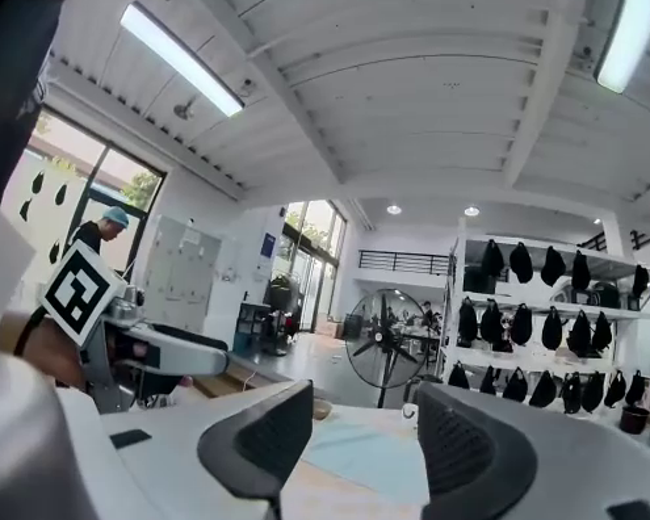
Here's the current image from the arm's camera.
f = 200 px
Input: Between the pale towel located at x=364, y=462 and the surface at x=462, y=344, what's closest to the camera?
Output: From the camera's viewpoint, the closer of the pale towel located at x=364, y=462 and the surface at x=462, y=344 is the pale towel located at x=364, y=462.
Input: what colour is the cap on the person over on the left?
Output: The cap is light blue.
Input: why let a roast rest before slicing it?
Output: Resting lets the juices settle back into the meat so fewer run out when you cut it.
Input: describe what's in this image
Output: A wide-angle gripper view of a bright workshop shows two dark jaws over a table with a pale blue cloth, a standing fan, shelves hung with dark objects and a person in a cap on the left.
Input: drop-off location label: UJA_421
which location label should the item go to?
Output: UJA_421
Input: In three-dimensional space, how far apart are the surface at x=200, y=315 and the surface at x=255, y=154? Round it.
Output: The segment joining the surface at x=200, y=315 and the surface at x=255, y=154 has a length of 2.2 meters.
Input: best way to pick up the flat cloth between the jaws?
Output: Pinch an edge gently, then lift slowly.
